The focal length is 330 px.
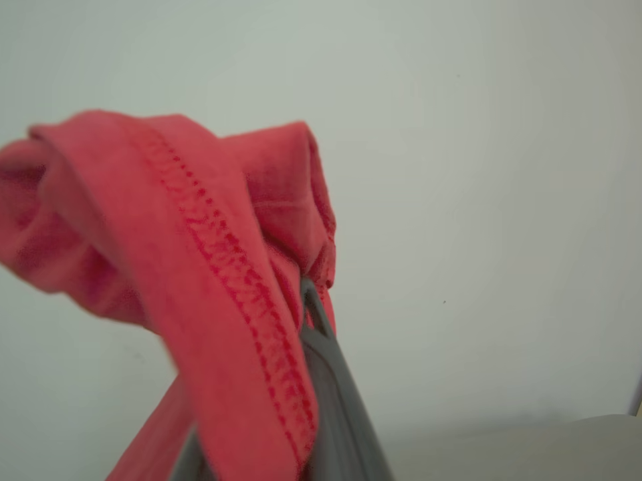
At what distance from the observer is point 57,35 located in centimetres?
36.1

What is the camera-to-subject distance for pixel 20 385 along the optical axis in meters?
0.38

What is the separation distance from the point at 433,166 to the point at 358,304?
244mm

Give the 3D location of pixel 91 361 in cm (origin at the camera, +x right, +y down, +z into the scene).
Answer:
(-31.8, 16.7, 41.1)

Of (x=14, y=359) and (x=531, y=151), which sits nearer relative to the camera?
(x=14, y=359)

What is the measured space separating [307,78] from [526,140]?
14.40 inches

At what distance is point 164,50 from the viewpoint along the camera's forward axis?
1.322ft

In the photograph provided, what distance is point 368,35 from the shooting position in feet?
1.48

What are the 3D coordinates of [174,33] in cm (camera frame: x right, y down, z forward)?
(-18.2, -25.8, 40.4)

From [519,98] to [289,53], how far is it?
0.36m

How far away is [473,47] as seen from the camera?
49.6 centimetres

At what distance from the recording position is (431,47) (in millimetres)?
479

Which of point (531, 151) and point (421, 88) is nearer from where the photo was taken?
point (421, 88)

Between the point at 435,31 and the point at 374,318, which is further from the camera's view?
the point at 374,318

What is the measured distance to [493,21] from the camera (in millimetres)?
497

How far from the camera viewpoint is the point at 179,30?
405mm

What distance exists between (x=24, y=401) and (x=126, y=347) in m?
0.15
